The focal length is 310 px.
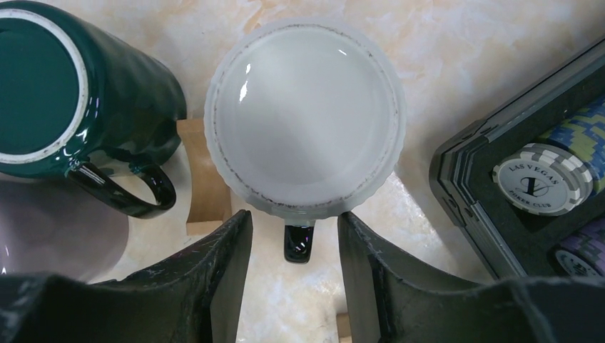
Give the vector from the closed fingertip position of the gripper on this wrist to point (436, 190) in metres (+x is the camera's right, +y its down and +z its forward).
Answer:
(0.087, -0.010, 0.040)

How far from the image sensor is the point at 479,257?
0.198 metres

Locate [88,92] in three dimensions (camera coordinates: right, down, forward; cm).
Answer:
(-9.7, -3.7, 13.8)

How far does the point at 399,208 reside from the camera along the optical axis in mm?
219

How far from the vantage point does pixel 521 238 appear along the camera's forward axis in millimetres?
159

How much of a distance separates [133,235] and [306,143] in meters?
0.174

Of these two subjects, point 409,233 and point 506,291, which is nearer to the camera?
point 506,291

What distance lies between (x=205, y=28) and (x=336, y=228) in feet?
0.559

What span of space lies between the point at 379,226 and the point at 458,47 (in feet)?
0.445

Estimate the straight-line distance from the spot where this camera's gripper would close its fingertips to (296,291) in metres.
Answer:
0.100

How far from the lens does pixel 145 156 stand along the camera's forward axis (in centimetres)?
19.3

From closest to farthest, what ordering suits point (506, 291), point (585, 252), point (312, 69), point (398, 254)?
point (506, 291), point (398, 254), point (312, 69), point (585, 252)

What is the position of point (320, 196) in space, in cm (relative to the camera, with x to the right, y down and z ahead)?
(0.7, 0.9, 12.6)

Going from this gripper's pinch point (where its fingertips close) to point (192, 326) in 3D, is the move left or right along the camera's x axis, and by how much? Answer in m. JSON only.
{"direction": "left", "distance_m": 0.021}

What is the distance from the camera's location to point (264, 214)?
22.3cm

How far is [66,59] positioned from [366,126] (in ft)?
0.447

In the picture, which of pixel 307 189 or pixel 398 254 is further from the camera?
pixel 307 189

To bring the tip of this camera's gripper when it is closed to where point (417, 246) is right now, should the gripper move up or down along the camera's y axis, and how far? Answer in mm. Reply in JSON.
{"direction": "down", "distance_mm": 32}

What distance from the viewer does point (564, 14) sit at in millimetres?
207

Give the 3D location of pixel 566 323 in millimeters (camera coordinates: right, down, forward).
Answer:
(27, 15, 31)

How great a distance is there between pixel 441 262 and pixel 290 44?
184 mm

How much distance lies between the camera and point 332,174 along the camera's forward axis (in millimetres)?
126

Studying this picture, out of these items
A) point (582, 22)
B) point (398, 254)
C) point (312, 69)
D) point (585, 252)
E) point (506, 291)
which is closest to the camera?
point (506, 291)

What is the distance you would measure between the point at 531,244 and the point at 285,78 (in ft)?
0.497

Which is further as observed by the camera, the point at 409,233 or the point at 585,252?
the point at 409,233

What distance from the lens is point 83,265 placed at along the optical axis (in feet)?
0.620

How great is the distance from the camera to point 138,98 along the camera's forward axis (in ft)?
0.540
